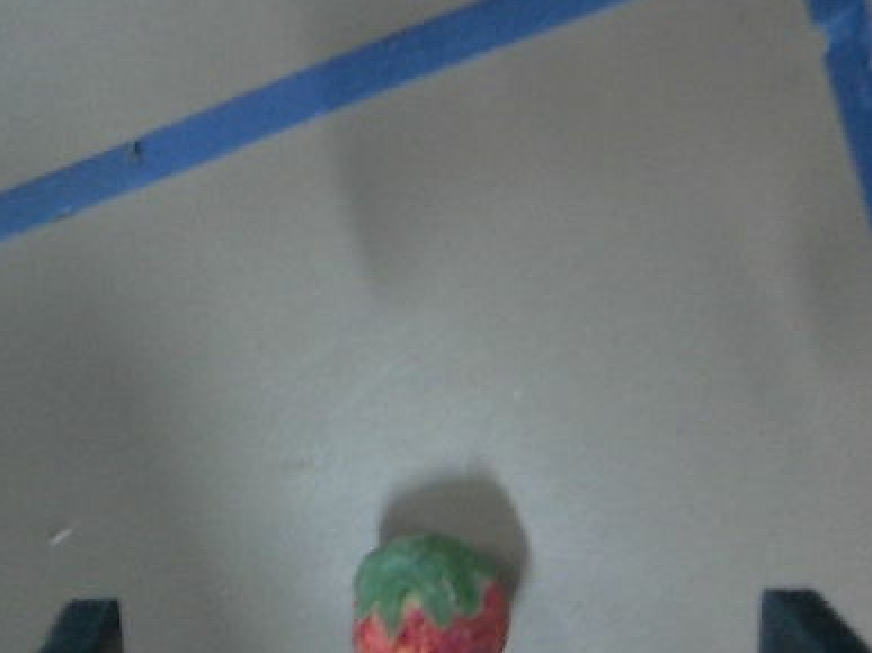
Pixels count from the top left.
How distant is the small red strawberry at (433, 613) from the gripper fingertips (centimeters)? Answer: Estimated at 4.3 cm.
